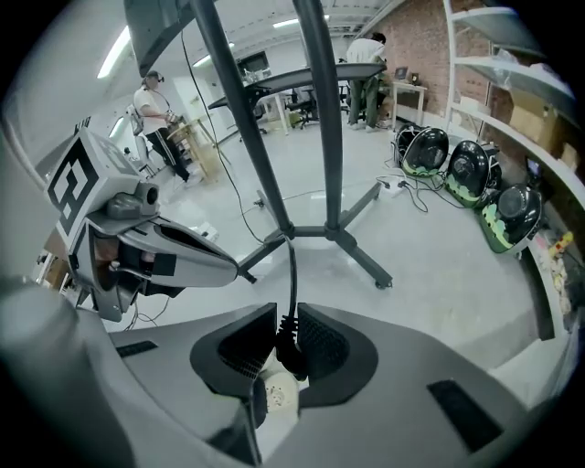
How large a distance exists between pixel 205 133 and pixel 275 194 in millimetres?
1835

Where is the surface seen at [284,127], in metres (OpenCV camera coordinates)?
(-0.078, -1.875, 2.099)

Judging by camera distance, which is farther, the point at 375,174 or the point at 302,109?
the point at 302,109

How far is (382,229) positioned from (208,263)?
74.2 cm

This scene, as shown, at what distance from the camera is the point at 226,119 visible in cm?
362.5

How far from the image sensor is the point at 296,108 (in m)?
2.15

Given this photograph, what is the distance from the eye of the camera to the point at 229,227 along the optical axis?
0.89m

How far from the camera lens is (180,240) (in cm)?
12.4

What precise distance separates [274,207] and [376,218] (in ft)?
1.80

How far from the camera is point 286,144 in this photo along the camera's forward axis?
5.744 feet

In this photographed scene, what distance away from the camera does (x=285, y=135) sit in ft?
6.95

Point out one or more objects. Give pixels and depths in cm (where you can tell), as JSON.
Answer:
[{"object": "cable", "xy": [293, 273]}, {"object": "stand", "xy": [330, 137], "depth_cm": 27.4}]

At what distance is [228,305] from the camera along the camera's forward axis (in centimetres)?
55.2

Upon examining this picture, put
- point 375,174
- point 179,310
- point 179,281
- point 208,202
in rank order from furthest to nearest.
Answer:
1. point 208,202
2. point 375,174
3. point 179,310
4. point 179,281

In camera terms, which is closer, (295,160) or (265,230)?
(265,230)

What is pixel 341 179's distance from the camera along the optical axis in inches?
14.18

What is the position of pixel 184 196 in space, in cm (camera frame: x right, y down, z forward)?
(-138.1, -48.7, 154.7)

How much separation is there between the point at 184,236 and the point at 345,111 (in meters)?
4.41
